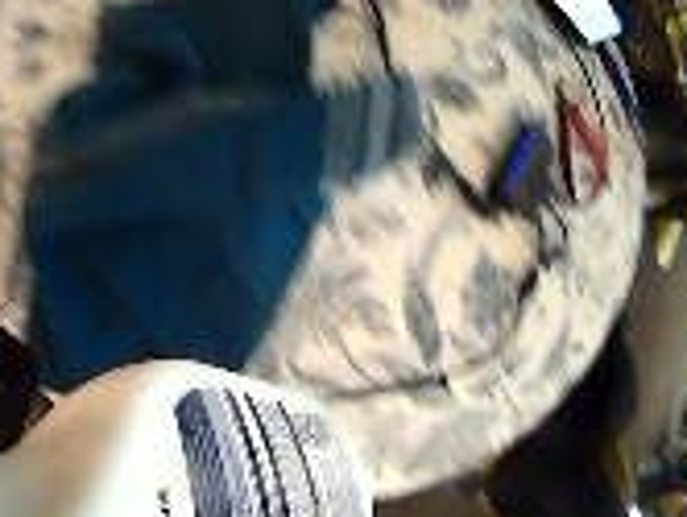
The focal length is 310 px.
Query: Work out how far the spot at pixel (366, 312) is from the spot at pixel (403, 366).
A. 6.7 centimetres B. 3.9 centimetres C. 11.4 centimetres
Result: A. 6.7 centimetres
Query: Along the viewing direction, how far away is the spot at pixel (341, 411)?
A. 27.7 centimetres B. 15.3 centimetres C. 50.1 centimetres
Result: A. 27.7 centimetres
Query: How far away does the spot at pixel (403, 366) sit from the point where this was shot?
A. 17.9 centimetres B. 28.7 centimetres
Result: B. 28.7 centimetres
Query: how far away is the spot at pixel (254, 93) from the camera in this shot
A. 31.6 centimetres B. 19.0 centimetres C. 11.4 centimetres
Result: B. 19.0 centimetres
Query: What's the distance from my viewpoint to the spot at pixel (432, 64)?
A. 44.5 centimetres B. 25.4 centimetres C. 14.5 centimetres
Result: B. 25.4 centimetres
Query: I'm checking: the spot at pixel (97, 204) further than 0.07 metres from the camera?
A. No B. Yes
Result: B. Yes
